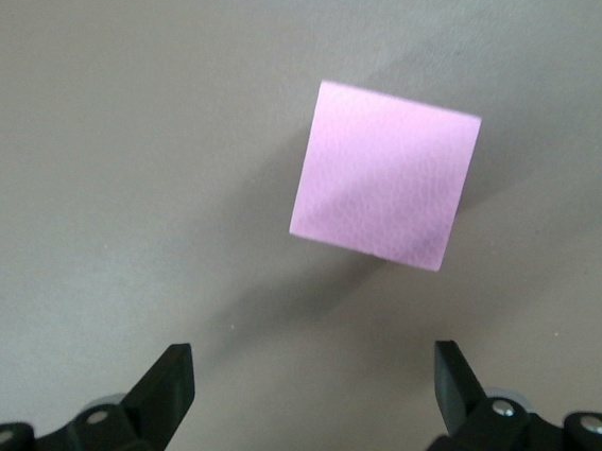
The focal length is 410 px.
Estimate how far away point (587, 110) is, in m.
0.201
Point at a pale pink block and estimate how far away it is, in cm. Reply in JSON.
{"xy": [388, 159], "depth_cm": 15.5}
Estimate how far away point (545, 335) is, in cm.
22.2
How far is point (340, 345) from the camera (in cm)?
23.4
